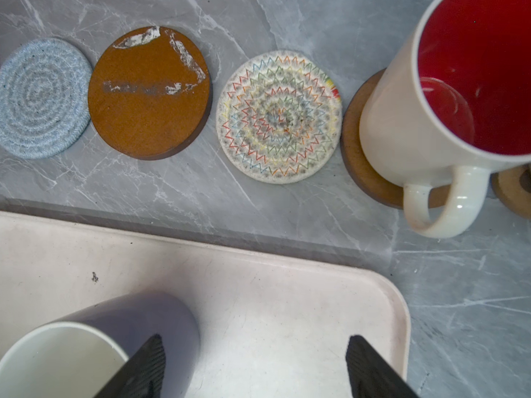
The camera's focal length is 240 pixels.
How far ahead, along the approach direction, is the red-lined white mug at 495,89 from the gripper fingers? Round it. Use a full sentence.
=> The forward offset of the red-lined white mug at 495,89 from the gripper's fingertips along the gripper's pointing direction is 11 cm.
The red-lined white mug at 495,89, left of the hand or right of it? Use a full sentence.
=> In the photo, the red-lined white mug at 495,89 is found to the right of the gripper.
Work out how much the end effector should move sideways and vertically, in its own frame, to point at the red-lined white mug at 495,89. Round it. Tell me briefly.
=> Move 15 cm right and 8 cm up.
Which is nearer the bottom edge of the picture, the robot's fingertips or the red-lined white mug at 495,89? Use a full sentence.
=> The robot's fingertips are nearer the bottom of the picture than the red-lined white mug at 495,89.
